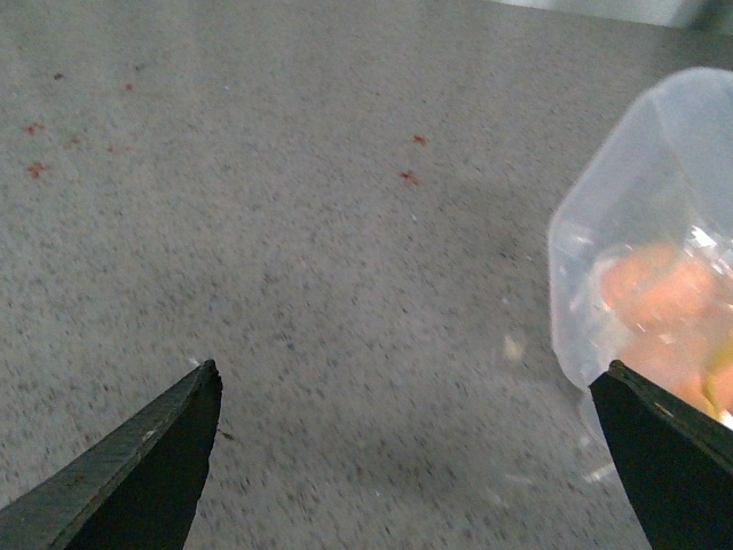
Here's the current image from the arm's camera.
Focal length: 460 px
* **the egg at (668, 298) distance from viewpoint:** 8 inches
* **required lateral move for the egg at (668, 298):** right
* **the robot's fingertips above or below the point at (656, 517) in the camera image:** above
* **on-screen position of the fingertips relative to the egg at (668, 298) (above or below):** below
